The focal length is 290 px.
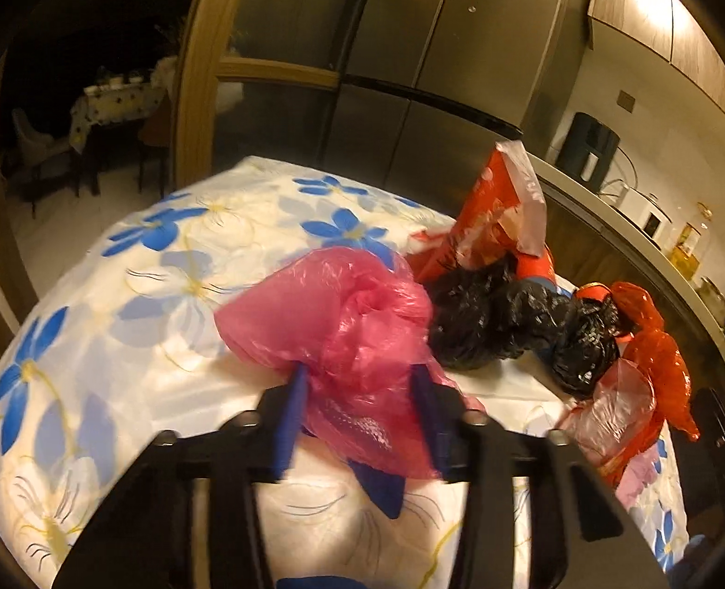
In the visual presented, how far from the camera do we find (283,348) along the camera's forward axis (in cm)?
10.5

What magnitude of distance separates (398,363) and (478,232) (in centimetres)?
9.8

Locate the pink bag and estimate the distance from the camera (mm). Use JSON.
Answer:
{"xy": [343, 325], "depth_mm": 104}

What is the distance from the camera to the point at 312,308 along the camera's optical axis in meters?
0.104

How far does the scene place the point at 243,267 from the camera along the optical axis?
0.190 m

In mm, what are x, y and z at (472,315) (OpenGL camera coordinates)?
(65, -13, -163)

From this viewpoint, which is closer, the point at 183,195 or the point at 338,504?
the point at 338,504

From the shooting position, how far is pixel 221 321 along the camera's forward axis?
0.358ft

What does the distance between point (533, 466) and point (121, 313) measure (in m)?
0.206

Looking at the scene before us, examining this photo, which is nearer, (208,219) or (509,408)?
(509,408)

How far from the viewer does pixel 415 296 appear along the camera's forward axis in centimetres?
11.7

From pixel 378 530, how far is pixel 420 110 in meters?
0.955

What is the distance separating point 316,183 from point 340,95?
847 millimetres

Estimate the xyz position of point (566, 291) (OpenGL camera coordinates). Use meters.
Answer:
(0.319, 0.005, -0.368)

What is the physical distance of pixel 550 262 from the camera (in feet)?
0.861

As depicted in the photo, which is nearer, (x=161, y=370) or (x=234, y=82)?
(x=161, y=370)

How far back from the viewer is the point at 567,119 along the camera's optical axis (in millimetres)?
883

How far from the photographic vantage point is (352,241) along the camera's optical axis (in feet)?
0.858
